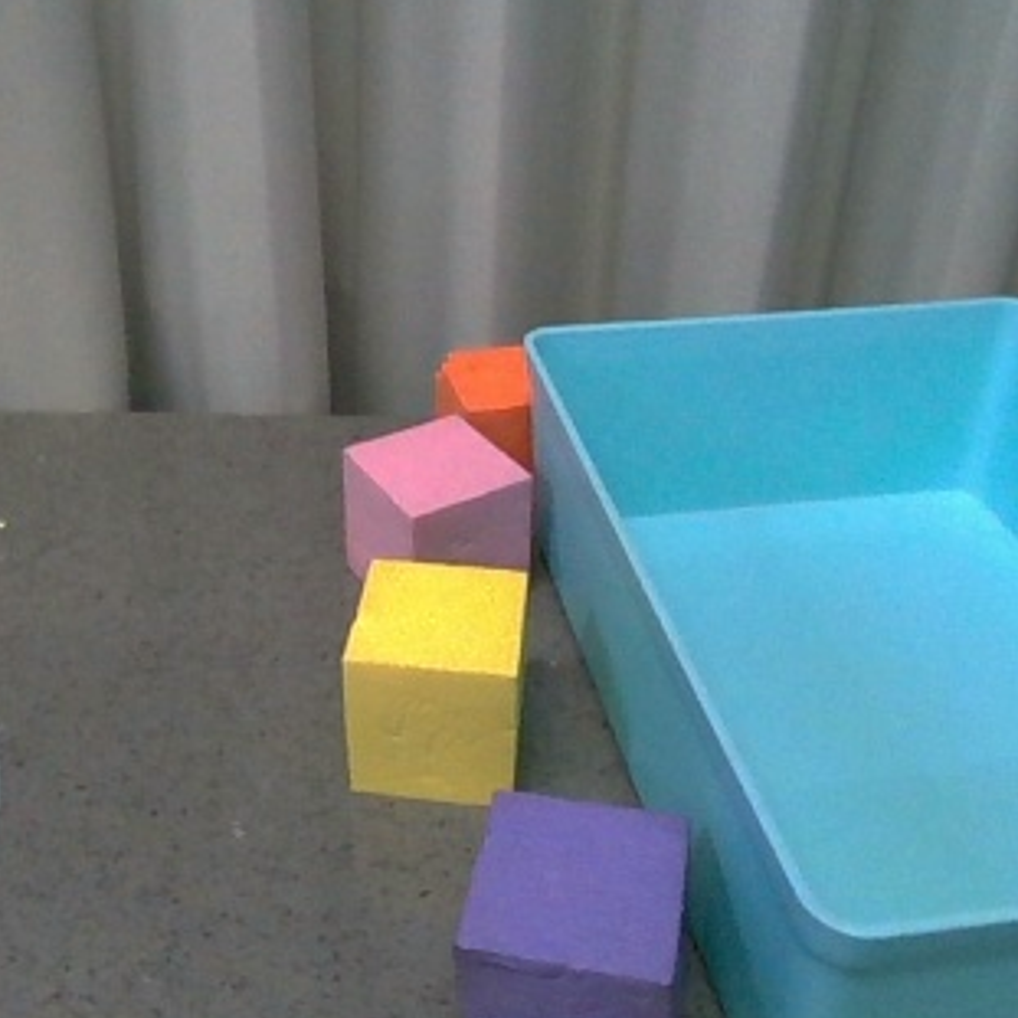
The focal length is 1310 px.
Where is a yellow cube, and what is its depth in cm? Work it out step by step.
Pixel: (433, 662)
Edges: (426, 798), (438, 566)
Size in the image = √((438 − 426)² + (798 − 566)²) = 232 px
Physical size ≈ 8.2 cm
Distance = focal length × physical size ÷ size in the image = 1310 × 8.2 ÷ 232 = 46.3 cm
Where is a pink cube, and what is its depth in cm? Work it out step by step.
Pixel: (433, 492)
Edges: (343, 498), (530, 490)
Size in the image = √((530 − 343)² + (498 − 490)²) = 187 px
Physical size ≈ 7.9 cm
Distance = focal length × physical size ÷ size in the image = 1310 × 7.9 ÷ 187 = 55.3 cm
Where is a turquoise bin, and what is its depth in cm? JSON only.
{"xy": [862, 541], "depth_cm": 60.3}
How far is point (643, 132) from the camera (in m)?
0.700
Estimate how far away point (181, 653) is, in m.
0.540
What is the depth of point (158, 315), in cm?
72.2
